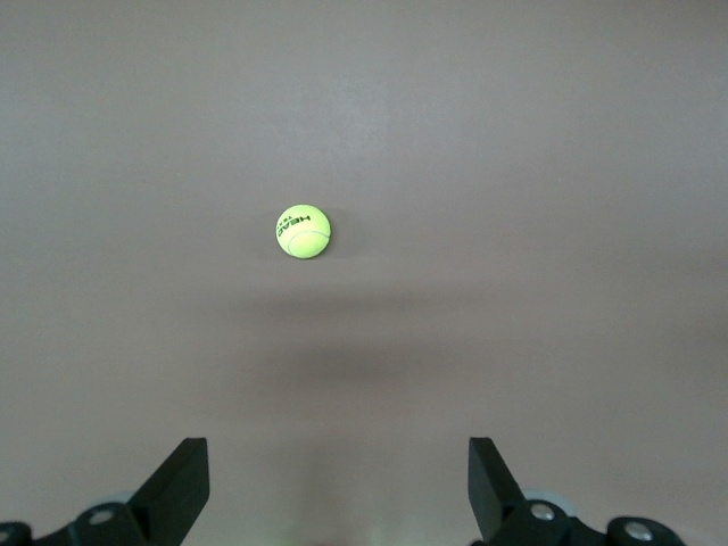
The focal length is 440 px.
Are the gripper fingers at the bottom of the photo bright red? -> No, they are black.
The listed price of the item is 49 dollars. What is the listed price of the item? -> 49 dollars.
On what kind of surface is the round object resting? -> On a plain grey surface.
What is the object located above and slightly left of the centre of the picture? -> A tennis ball.
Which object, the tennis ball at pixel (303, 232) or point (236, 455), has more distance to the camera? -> point (236, 455)
